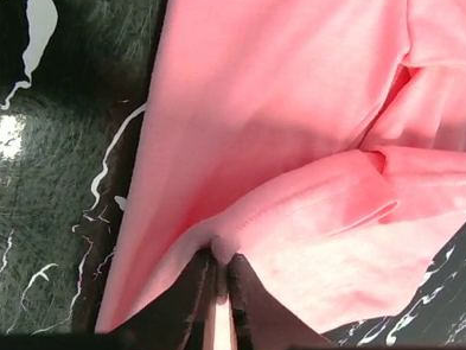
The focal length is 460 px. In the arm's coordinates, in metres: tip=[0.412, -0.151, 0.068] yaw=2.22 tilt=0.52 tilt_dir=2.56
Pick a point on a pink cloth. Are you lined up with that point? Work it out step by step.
Pink cloth: pixel (346, 52)
Where the gripper would land: (164, 178)
Offset right in the picture ≈ 0.080 m
Offset up in the picture ≈ 0.037 m
Picture right, in the arm's axes = (cos(yaw), sin(yaw)) = (cos(2.22), sin(2.22)) = (-0.605, 0.797)
Picture up, in the arm's axes = (-sin(yaw), cos(yaw)) = (-0.797, -0.605)
Move = offset right · picture right + offset up · picture up = 0.080 · (-0.605, 0.797) + 0.037 · (-0.797, -0.605) = (-0.078, 0.041) m
New position = tip + move = (0.412, -0.151) + (-0.078, 0.041) = (0.334, -0.110) m
Distance to move = √((-0.078)² + 0.041²) = 0.088 m
Lined up (within 0.02 m)? 0.088 ≥ 0.02, so no
